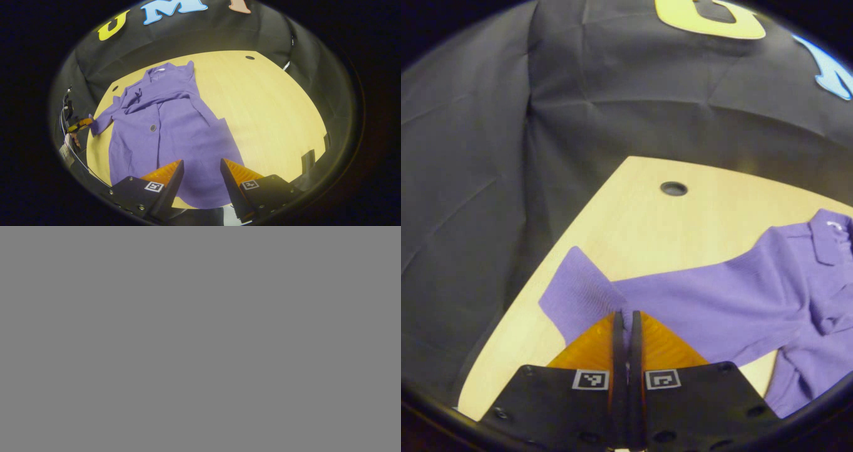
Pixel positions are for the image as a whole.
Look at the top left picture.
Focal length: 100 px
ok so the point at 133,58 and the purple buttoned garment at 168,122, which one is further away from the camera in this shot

point at 133,58

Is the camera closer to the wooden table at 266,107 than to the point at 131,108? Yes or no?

yes

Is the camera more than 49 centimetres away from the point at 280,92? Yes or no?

no

